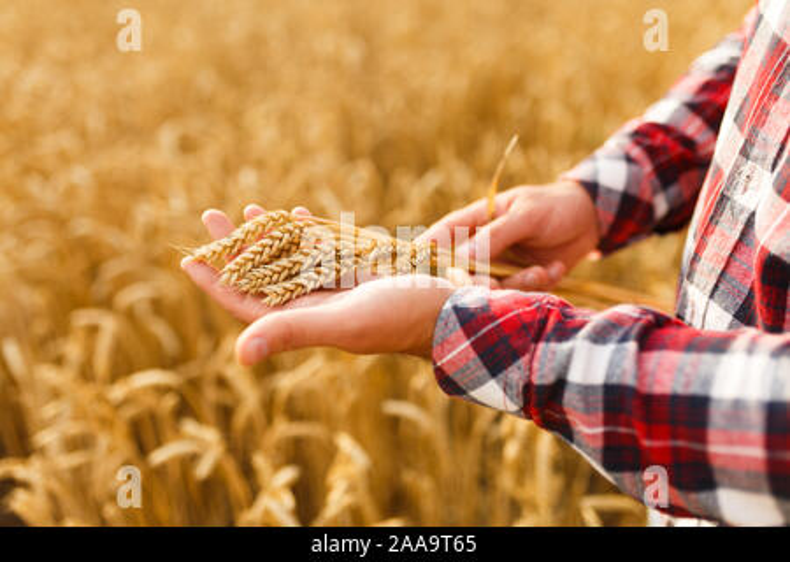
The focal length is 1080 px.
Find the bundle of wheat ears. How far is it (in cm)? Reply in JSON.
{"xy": [346, 260], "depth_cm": 81.6}
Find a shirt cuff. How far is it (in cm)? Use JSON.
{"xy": [478, 350], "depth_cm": 71.9}
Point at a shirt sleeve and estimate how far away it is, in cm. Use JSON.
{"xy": [662, 151], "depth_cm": 95.6}
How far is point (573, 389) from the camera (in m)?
0.68
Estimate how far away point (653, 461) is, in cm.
66.5
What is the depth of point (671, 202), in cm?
98.0
